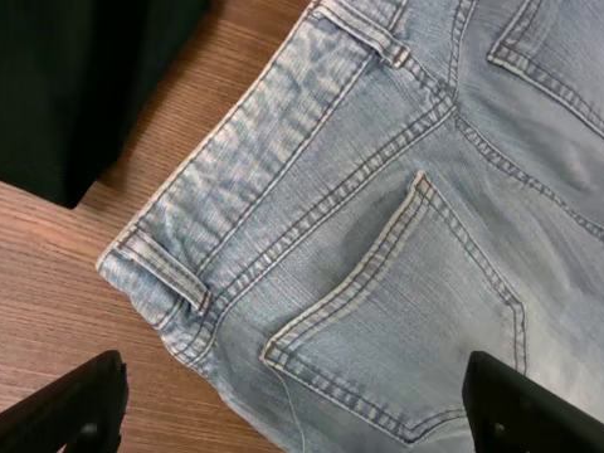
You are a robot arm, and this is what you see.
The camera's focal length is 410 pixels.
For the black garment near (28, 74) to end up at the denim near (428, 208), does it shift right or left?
right

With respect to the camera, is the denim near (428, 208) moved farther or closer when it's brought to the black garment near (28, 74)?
closer

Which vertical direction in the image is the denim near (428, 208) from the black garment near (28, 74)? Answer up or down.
down

